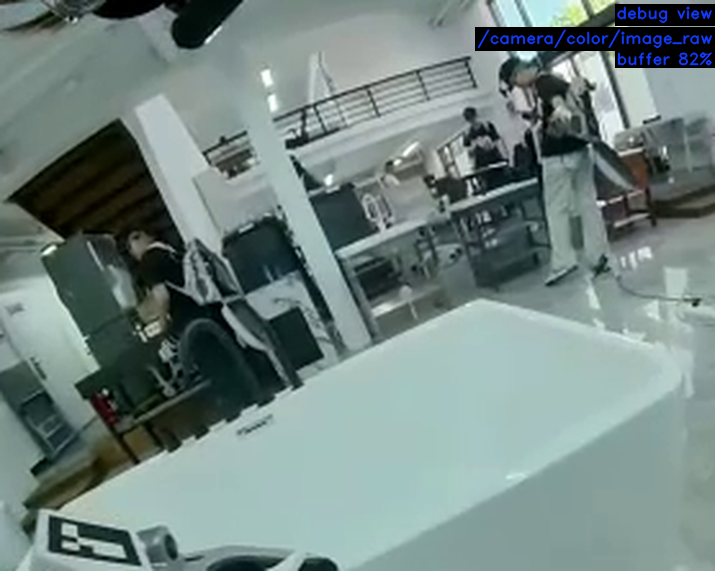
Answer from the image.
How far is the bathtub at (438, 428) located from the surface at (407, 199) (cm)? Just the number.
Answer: 313.7
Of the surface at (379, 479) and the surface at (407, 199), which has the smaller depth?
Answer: surface at (379, 479)
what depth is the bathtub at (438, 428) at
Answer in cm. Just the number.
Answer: 104.0
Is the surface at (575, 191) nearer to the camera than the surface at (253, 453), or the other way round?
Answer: surface at (253, 453)
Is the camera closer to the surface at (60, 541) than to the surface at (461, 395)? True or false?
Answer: True
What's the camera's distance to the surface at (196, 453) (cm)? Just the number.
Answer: 96.7
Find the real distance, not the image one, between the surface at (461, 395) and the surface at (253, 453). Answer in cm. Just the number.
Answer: 61.3
